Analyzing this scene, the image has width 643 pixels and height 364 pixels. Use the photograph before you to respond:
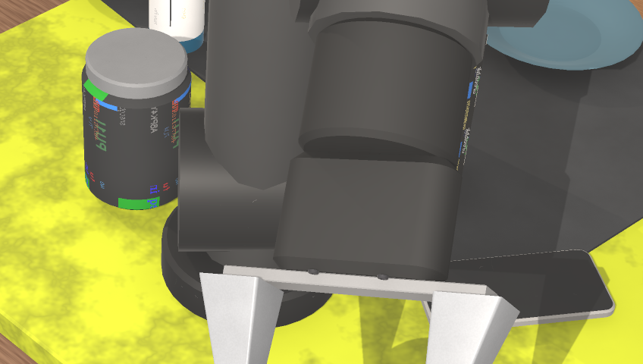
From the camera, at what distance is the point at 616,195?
1272 mm

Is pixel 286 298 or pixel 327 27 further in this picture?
pixel 286 298

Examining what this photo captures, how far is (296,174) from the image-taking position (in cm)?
67.4

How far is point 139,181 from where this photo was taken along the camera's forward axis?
1184 mm

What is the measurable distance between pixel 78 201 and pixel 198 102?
171 mm

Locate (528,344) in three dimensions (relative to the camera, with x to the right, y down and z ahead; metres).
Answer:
(0.161, 0.126, 1.130)

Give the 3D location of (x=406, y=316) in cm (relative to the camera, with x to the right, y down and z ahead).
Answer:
(6.6, 10.5, 114.3)

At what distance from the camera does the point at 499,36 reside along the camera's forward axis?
143.4cm

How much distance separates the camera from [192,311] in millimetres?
1120

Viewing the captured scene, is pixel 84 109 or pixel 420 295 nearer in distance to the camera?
pixel 420 295

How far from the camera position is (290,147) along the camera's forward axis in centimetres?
103.5

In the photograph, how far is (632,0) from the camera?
180.8 centimetres

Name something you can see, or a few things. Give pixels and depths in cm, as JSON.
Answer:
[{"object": "plate", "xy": [574, 35], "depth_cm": 145.1}]

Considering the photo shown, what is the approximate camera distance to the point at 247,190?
3.465 feet

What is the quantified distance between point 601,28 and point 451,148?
0.844 meters

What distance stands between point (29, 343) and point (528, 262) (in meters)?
0.401

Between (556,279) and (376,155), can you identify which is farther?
(556,279)

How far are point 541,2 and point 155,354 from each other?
51.1cm
